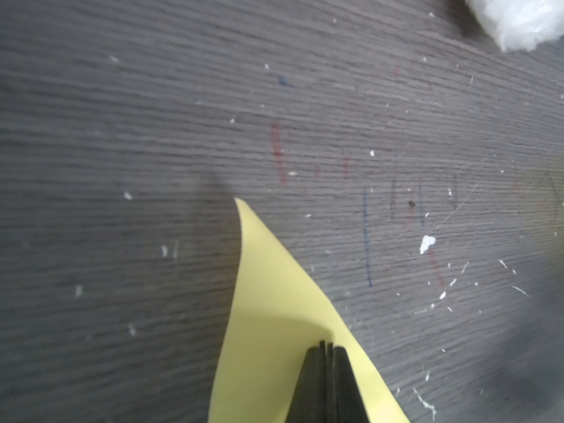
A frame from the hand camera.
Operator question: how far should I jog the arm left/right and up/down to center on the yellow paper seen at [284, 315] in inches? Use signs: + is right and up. (-0.5, +0.8)
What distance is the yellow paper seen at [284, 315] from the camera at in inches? 3.5
